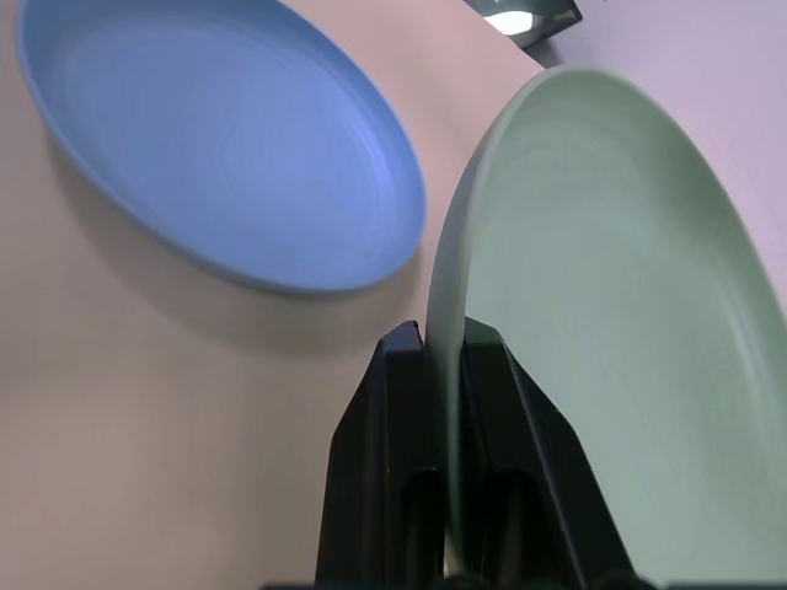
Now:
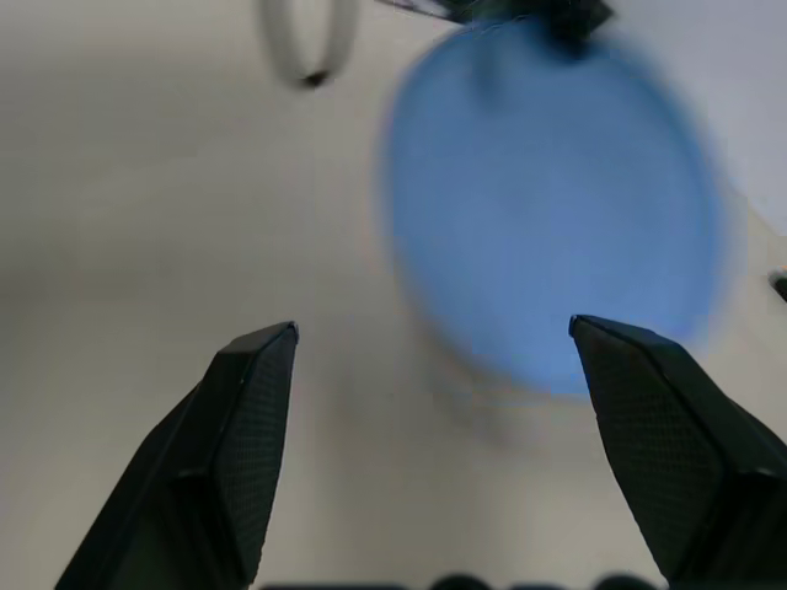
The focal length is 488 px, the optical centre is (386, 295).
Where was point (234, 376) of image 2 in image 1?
on the gripper
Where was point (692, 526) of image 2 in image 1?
on the gripper
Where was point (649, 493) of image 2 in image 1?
on the gripper
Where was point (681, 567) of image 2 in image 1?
on the gripper
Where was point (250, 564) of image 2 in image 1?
on the gripper
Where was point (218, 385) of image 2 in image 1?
on the gripper
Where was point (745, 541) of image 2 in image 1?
on the gripper
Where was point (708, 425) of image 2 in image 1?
on the gripper
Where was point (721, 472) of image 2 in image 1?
on the gripper
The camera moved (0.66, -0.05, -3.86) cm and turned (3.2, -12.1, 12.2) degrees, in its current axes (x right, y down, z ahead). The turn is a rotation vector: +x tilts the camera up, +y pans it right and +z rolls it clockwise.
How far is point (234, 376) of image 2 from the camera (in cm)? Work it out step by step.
Same point in image 1: it moves with the camera, so can't triangulate
Depth by eye ≈ 7.3 cm
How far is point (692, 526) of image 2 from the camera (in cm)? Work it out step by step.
Same point in image 1: it moves with the camera, so can't triangulate
Depth by eye ≈ 6.6 cm
